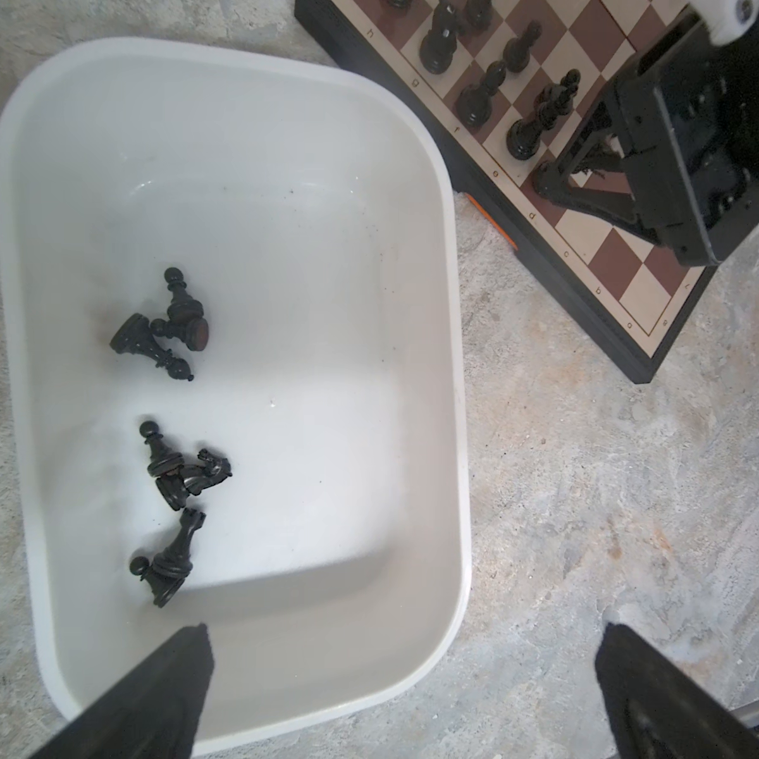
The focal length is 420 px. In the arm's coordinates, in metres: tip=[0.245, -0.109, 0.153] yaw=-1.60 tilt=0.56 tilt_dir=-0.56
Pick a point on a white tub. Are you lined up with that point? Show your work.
White tub: at (225, 59)
Where the gripper would land: (319, 506)
Gap right in the picture ≈ -0.044 m
Gap up in the picture ≈ 0.174 m
Picture right, in the arm's axes = (cos(yaw), sin(yaw)) = (cos(-1.60), sin(-1.60)) = (-0.029, -1.000)
Picture up, in the arm's axes = (-sin(yaw), cos(yaw)) = (1.000, -0.029)
Move = gap right × picture right + gap up × picture up = -0.044 × (-0.029, -1.000) + 0.174 × (1.000, -0.029) = (0.175, 0.039) m
Goal = tip + move = (0.245, -0.109) + (0.175, 0.039) = (0.420, -0.070) m
Length of the move = √(0.175² + 0.039²) = 0.179 m
Lined up (within 0.02 m)? 0.179 ≥ 0.02, so no
